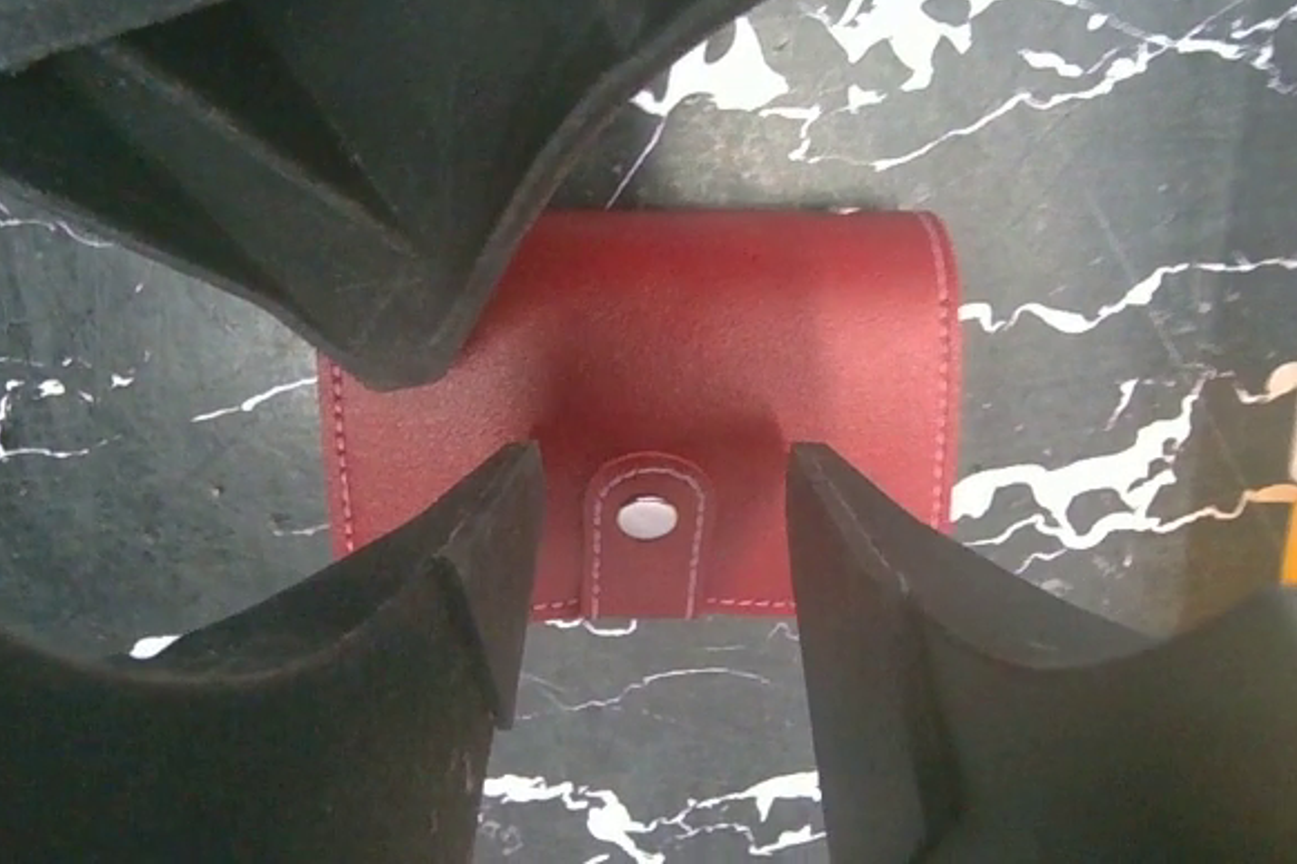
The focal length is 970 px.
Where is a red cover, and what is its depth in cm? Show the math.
Pixel: (695, 340)
Edge pixels: (324, 415), (956, 415)
Size in pixels = 956 - 324 = 632 px
Physical size ~ 10.3 cm
Depth = focal length * physical size / size in pixels = 970 * 10.3 / 632 = 15.8 cm
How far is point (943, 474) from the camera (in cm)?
16.2
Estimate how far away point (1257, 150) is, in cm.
19.0
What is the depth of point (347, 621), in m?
0.084
